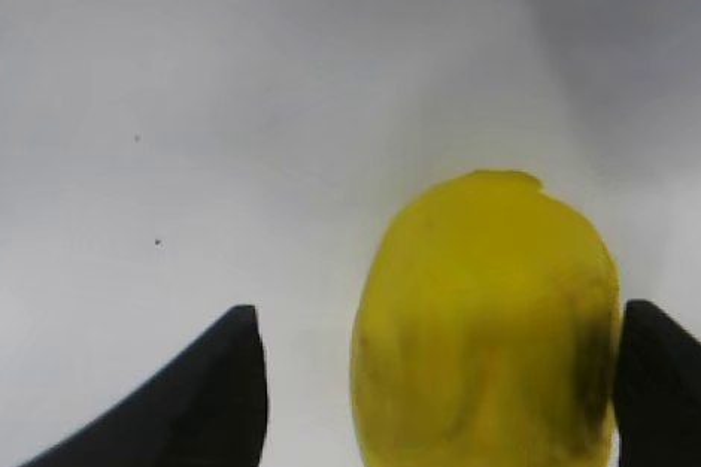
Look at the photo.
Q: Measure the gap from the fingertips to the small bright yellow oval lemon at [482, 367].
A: 0.011 meters
